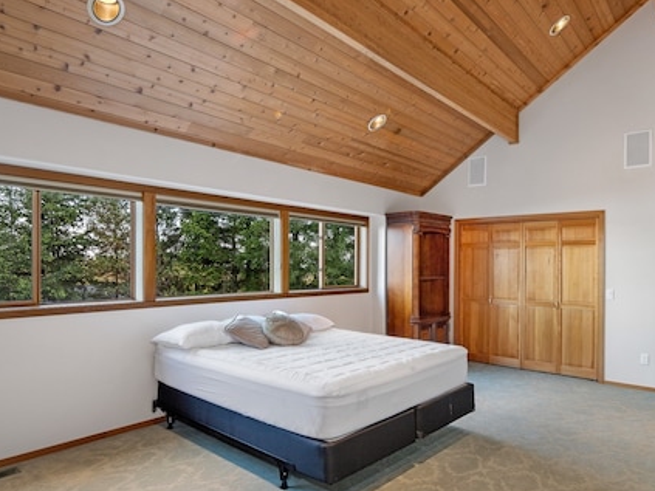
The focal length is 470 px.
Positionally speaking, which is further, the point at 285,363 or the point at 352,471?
the point at 285,363

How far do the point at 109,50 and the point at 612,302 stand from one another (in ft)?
17.9

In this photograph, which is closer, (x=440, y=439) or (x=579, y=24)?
(x=440, y=439)

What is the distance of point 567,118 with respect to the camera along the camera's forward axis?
225 inches

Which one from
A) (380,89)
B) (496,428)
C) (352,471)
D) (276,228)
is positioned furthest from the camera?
(276,228)

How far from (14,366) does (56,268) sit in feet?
2.53

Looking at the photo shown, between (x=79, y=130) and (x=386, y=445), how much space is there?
10.1ft

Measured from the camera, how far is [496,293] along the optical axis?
631cm

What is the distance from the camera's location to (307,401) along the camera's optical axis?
276cm

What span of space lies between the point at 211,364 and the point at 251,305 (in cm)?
154

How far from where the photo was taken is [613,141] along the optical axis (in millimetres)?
5371

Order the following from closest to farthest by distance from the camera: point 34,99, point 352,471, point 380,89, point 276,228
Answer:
1. point 352,471
2. point 34,99
3. point 380,89
4. point 276,228

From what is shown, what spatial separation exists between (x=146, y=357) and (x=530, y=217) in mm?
4726

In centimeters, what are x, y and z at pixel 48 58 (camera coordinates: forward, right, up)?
(303, -171, 115)

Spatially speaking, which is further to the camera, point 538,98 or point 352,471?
point 538,98

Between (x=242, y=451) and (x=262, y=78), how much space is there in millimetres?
2857

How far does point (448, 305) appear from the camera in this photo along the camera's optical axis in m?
6.56

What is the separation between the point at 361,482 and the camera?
2.93 m

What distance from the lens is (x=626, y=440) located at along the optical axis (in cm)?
357

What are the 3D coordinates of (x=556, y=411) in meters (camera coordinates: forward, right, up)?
(4.30, 2.14, -1.55)

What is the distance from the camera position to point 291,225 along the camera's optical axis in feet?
18.6

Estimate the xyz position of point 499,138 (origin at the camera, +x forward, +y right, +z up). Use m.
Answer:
(6.28, 2.27, 1.40)

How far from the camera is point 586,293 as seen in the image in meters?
5.53
